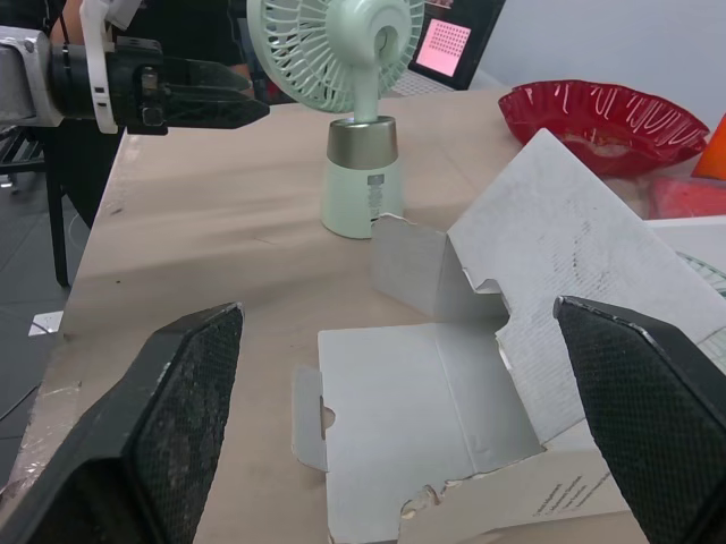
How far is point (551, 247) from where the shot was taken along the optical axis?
0.201 metres

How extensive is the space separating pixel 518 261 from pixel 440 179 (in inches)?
11.32

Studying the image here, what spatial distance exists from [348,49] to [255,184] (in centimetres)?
20.4

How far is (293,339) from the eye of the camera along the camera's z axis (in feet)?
1.033

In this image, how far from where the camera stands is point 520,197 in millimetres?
234

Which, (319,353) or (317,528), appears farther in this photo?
(319,353)

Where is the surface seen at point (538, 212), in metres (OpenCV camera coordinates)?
(0.085, -0.030, 0.219)

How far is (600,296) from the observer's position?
171 millimetres

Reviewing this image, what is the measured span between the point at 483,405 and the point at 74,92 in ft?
1.050

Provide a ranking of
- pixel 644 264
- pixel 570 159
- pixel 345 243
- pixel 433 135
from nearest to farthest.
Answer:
1. pixel 644 264
2. pixel 570 159
3. pixel 345 243
4. pixel 433 135

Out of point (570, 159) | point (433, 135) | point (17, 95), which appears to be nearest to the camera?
point (570, 159)

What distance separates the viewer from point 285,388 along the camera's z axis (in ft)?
0.932

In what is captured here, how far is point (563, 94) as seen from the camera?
0.604m

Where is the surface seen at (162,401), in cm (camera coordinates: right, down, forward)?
(-2.9, 1.8, 6.3)

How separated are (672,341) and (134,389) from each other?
8.4cm

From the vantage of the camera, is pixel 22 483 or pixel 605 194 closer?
pixel 605 194

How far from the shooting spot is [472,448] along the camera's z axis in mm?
251

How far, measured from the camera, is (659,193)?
429mm

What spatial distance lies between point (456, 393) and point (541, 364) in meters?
0.109

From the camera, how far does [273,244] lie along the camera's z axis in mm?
398

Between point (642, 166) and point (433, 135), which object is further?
point (433, 135)

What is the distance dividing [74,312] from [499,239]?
1.025ft

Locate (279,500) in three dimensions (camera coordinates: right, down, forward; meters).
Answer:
(-0.045, 0.120, 0.231)
